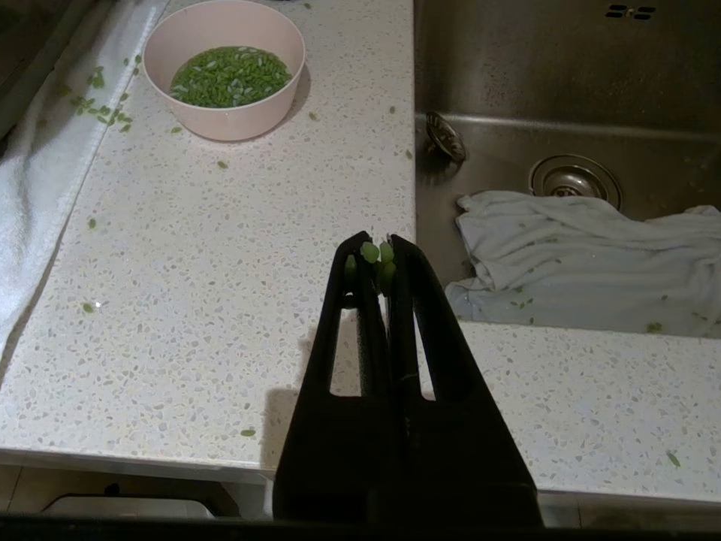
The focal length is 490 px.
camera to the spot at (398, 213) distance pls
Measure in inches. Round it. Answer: Approx. 14 inches
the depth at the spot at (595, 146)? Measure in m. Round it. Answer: Approx. 0.69 metres
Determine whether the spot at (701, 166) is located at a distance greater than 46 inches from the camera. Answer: No
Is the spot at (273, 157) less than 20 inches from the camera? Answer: Yes
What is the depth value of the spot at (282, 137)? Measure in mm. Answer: Approx. 386 millimetres
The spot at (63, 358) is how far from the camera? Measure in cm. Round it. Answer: Approx. 31 centimetres
